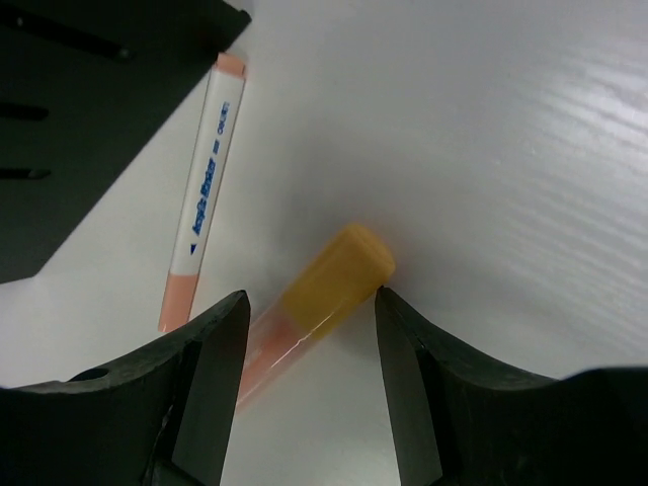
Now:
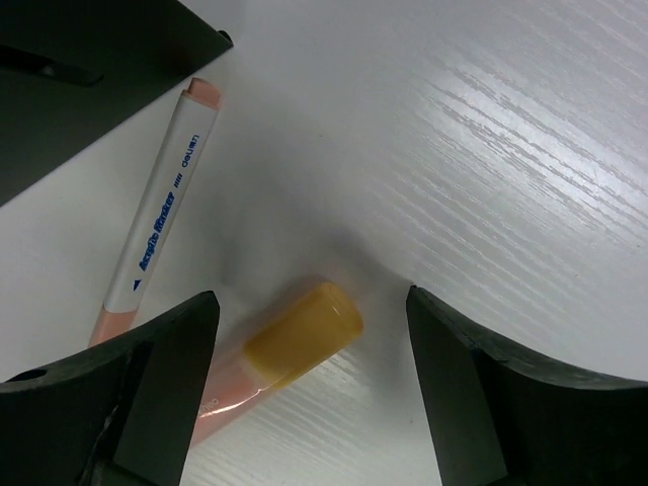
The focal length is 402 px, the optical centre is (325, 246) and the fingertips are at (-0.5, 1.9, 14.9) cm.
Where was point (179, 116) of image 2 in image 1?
[210, 89]
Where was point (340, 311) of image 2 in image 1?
[368, 250]
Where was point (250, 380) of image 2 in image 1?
[291, 330]
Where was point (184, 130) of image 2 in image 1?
[216, 100]
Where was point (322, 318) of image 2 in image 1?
[351, 259]
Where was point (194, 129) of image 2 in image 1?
[225, 97]
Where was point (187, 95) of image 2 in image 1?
[215, 68]
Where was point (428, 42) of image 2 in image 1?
out of view
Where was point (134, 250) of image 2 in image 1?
[187, 216]
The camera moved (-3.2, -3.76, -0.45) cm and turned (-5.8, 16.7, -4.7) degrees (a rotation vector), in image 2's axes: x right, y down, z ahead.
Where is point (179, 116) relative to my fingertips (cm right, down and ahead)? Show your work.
In image 1: (210, 89)
Lens distortion: small
With the camera's turn undone = (210, 89) rotated by (5.8, -16.7, 4.7) degrees = (76, -3)
Disparity in y = -3 - 116 = -119 px
Pixels from centre = -3 - 246 = -249 px
Depth = (focal length * move down - pixels from centre * move ahead) / disparity = (402 * (-3.76) - (-249) * (-0.45)) / (-119) = (-1511.52 - 112.05) / (-119) = -1623.57 / (-119) = 13.6 cm
Right of the camera = (x - centre x) * depth / focal length = (179 - 325) * 13.6 / 402 = -4.9 cm
Down from the camera = (y - centre y) * depth / focal length = (116 - 246) * 13.6 / 402 = -4.4 cm
Offset = (right, down, depth) - fingertips = (-4.9, -4.4, 13.6) - (-0.5, 1.9, 14.9) = (-4.4, -6.3, -1.3) cm
Would the fingertips close on that exact spot? no
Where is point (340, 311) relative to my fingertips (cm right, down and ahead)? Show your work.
In image 1: (368, 250)
Lens distortion: small
With the camera's turn undone = (368, 250) rotated by (5.8, -16.7, 4.7) degrees = (251, 207)
Disparity in y = 207 - 311 = -104 px
Pixels from centre = 207 - 246 = -39 px
Depth = (focal length * move down - pixels from centre * move ahead) / disparity = (402 * (-3.76) - (-39) * (-0.45)) / (-104) = (-1511.52 - 17.55) / (-104) = -1529.07 / (-104) = 14.7 cm
Right of the camera = (x - centre x) * depth / focal length = (340 - 325) * 14.7 / 402 = 0.5 cm
Down from the camera = (y - centre y) * depth / focal length = (311 - 246) * 14.7 / 402 = 2.4 cm
Offset = (right, down, depth) - fingertips = (0.5, 2.4, 14.7) - (-0.5, 1.9, 14.9) = (1.0, 0.5, -0.2) cm
Would the fingertips close on that exact spot? yes
